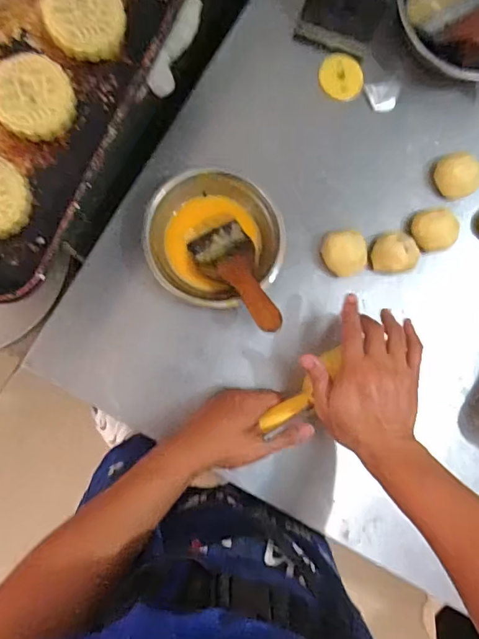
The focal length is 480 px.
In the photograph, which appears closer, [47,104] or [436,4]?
[47,104]

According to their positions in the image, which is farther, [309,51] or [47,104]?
[309,51]

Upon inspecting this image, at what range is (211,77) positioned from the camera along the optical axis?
0.62 meters

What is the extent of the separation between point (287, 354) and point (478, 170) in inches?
13.43

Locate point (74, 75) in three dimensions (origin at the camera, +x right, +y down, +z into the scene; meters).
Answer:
(-0.147, -0.217, 0.423)

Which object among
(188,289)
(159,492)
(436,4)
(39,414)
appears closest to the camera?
(159,492)

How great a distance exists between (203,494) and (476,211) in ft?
1.74

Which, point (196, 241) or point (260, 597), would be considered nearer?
point (260, 597)

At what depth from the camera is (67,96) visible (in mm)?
409

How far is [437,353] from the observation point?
25.62 inches

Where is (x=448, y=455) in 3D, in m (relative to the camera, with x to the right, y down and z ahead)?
(0.279, 0.181, 0.632)

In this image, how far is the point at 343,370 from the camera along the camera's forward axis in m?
0.51

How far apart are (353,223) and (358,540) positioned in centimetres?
41.2

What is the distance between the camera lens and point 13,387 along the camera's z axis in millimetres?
1312

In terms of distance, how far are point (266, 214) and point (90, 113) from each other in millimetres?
235

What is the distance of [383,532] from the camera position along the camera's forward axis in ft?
2.03

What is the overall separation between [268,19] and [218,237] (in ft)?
0.98

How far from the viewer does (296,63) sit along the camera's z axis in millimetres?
632

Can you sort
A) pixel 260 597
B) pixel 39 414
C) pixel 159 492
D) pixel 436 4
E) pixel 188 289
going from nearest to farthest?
pixel 260 597
pixel 159 492
pixel 188 289
pixel 436 4
pixel 39 414

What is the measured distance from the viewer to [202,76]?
2.024 ft

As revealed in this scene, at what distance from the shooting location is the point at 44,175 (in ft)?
1.39

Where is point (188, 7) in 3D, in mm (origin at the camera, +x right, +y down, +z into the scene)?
(-52, -323, 491)

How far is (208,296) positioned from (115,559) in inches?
11.69
